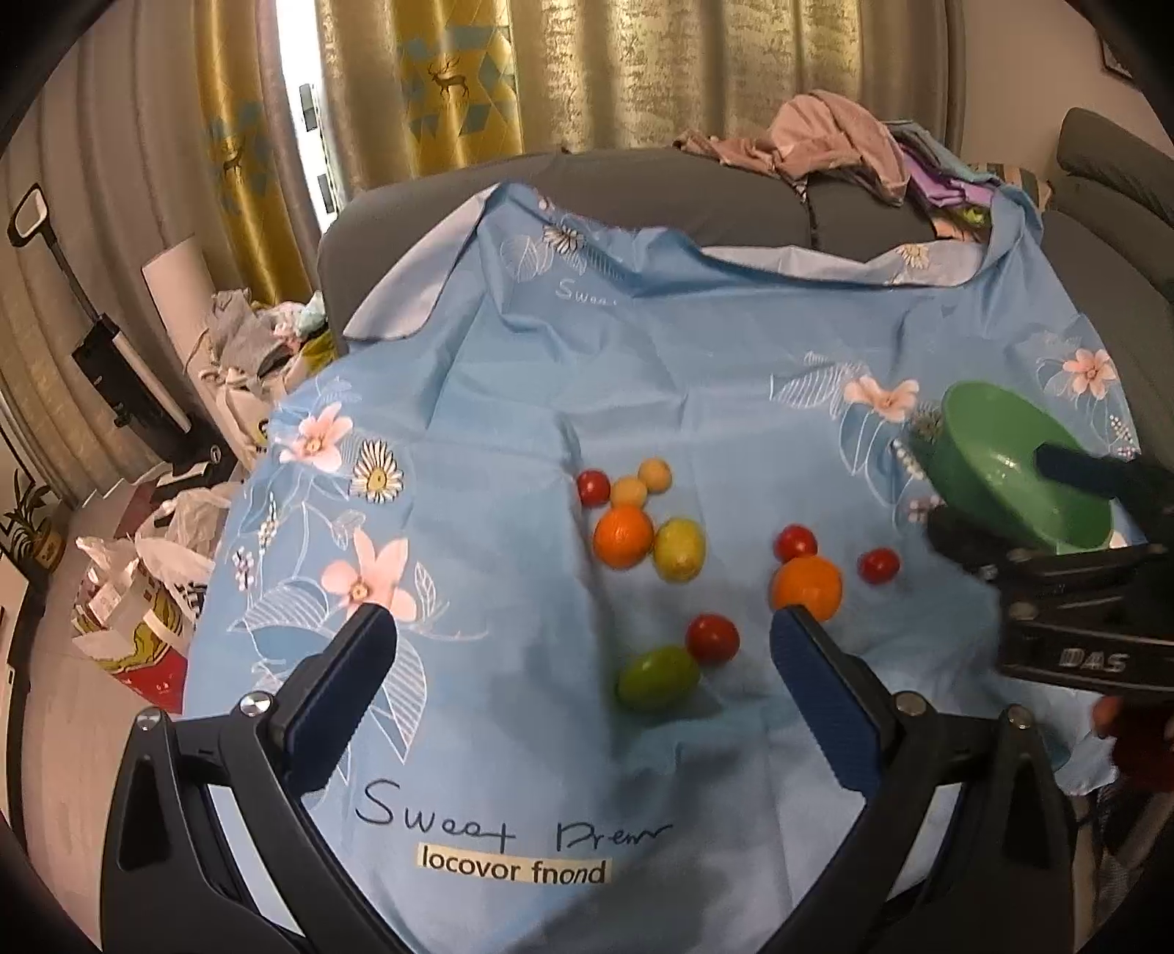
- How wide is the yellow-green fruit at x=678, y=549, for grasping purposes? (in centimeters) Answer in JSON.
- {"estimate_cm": 3.5}
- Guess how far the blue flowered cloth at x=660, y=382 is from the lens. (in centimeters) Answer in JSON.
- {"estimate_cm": 39.2}
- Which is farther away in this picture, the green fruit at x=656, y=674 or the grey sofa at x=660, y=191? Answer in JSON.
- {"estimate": "grey sofa"}
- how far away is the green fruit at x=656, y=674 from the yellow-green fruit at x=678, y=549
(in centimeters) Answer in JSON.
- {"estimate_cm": 8.3}
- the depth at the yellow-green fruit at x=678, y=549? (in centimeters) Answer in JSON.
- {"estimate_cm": 27.4}
